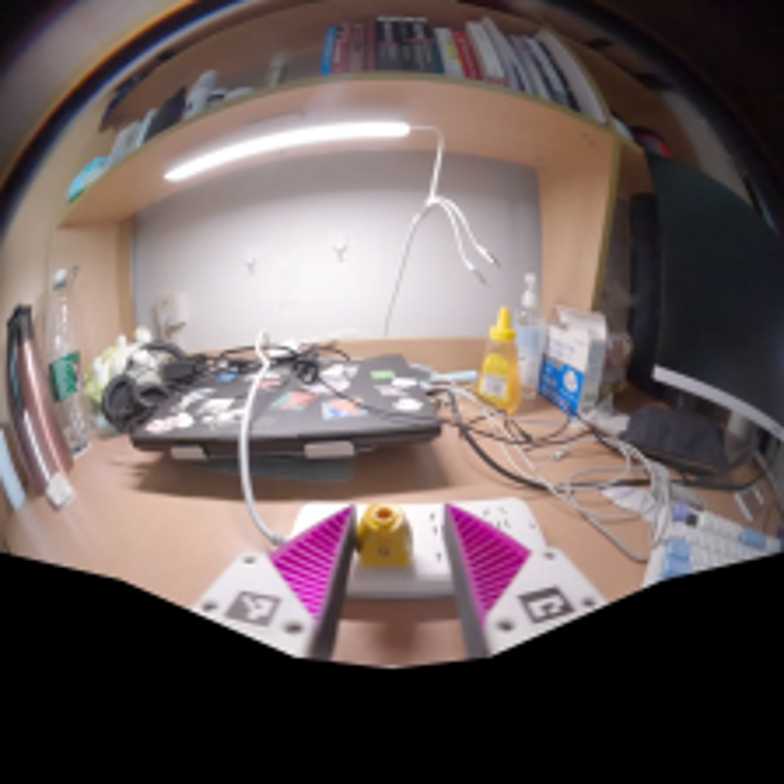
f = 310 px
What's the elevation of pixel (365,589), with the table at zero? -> 1.8 cm
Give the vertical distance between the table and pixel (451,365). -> 2.4 cm
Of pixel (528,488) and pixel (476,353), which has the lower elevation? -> pixel (528,488)
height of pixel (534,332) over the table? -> 11.2 cm
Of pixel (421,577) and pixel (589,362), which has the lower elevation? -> pixel (421,577)
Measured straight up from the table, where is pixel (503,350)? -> 9.4 cm
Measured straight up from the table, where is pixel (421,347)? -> 6.1 cm
